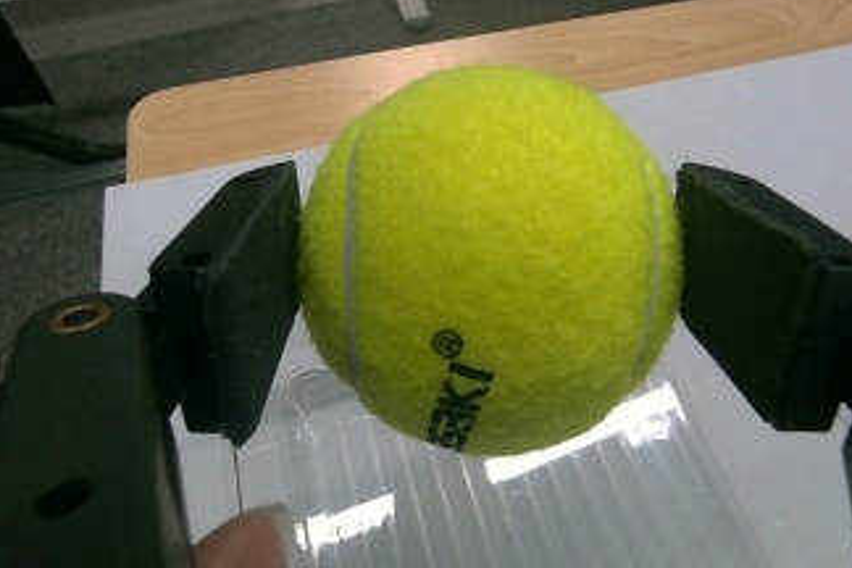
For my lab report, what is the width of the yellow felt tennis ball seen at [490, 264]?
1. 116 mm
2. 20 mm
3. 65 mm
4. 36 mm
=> 3
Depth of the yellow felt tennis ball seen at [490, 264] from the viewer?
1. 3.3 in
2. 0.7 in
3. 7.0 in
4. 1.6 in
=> 1
